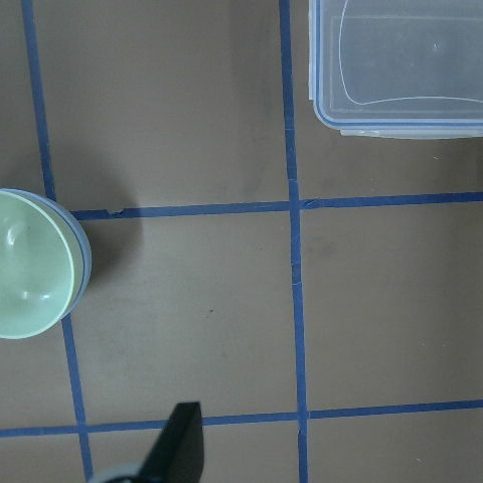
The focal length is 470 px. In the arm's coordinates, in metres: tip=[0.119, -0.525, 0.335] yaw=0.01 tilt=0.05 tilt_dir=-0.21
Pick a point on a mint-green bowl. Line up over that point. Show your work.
Mint-green bowl: at (33, 257)
Where the gripper would land: (303, 257)
Offset right in the picture ≈ -0.274 m
Offset up in the picture ≈ 0.010 m
Picture right, in the arm's axes = (cos(yaw), sin(yaw)) = (cos(0.01), sin(0.01)) = (1.000, 0.010)
Picture up, in the arm's axes = (-sin(yaw), cos(yaw)) = (-0.010, 1.000)
Move = offset right * picture right + offset up * picture up = -0.274 * (1.000, 0.010) + 0.010 * (-0.010, 1.000) = (-0.274, 0.007) m
New position = tip + move = (0.119, -0.525) + (-0.274, 0.007) = (-0.155, -0.518) m
Length of the move = sqrt((-0.274)^2 + 0.007^2) = 0.274 m
Lined up before the move (within 0.02 m)? 0.274 >= 0.02, so no
